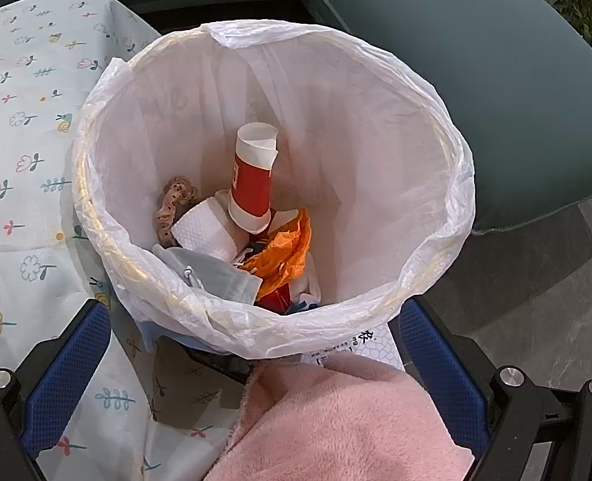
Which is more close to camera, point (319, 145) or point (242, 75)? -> Point (242, 75).
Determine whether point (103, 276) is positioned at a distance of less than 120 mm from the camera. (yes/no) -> No.
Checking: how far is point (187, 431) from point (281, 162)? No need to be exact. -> 275 mm.
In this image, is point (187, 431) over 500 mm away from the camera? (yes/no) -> No.
